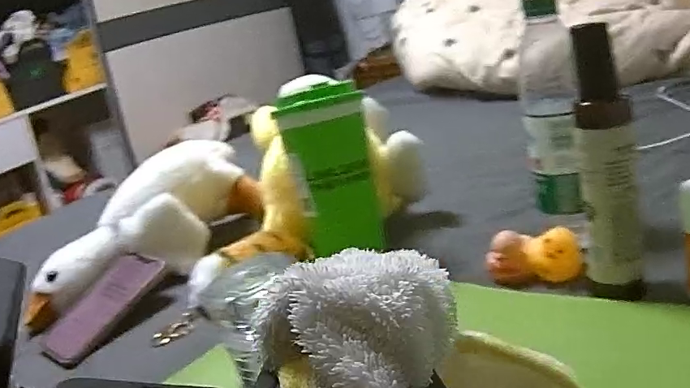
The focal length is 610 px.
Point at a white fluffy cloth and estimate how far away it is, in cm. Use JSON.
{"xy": [373, 321], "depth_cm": 11.2}
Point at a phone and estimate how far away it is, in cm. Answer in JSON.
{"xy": [134, 273], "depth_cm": 59.0}
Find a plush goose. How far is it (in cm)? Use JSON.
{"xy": [161, 211], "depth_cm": 62.0}
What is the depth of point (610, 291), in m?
0.41
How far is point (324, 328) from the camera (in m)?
0.11
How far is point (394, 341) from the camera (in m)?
0.11
